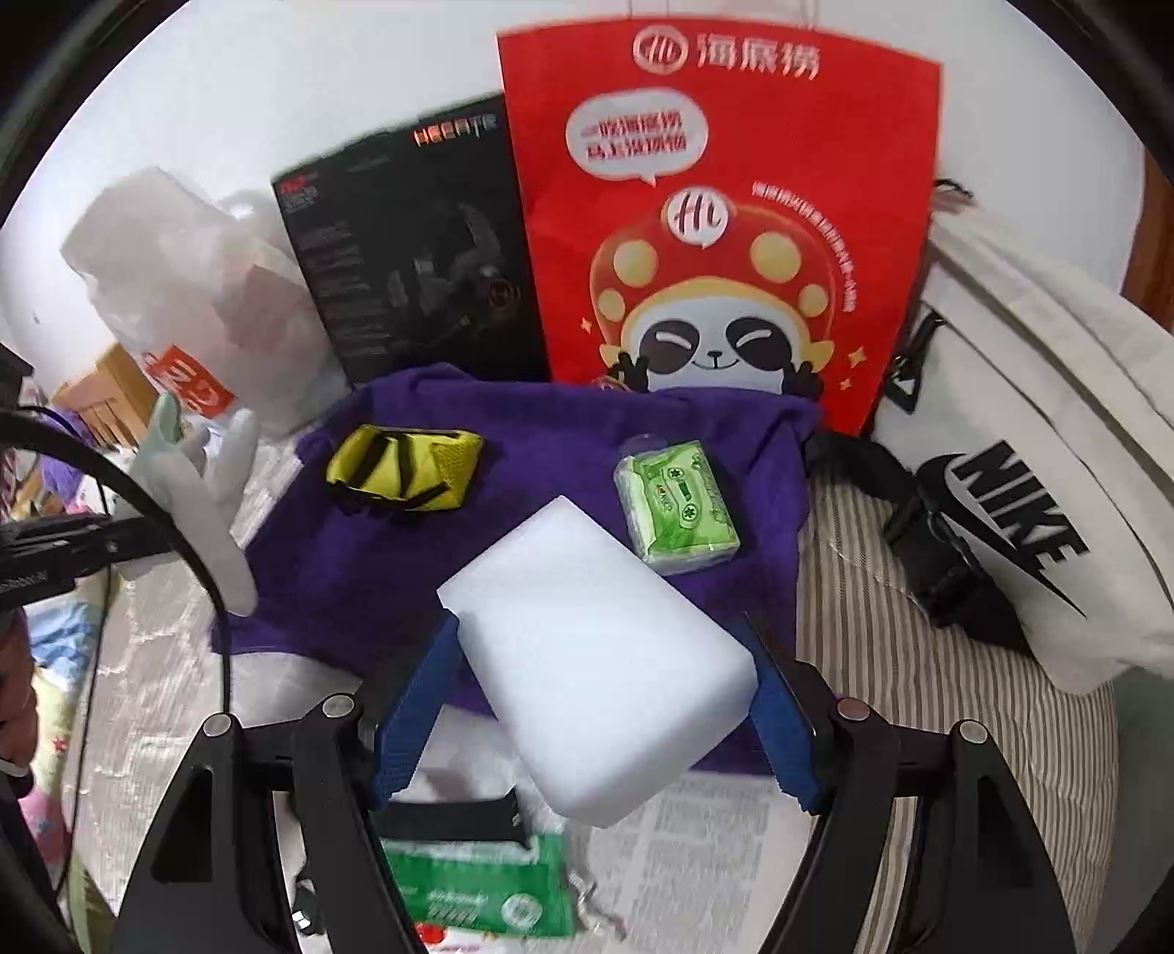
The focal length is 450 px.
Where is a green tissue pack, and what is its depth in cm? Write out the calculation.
Pixel: (679, 507)
Edge pixels: (627, 524), (721, 494)
Size in pixels = sqrt((721 - 627)^2 + (524 - 494)^2) = 99 px
Real size ≈ 5.3 cm
Depth = focal length * real size / size in pixels = 450 * 5.3 / 99 = 24.1 cm
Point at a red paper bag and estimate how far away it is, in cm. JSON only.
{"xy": [727, 221], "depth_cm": 19.9}
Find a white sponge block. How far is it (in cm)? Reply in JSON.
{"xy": [595, 661], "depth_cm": 9.5}
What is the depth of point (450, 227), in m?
0.242
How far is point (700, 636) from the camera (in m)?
0.093
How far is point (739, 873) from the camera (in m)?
0.140
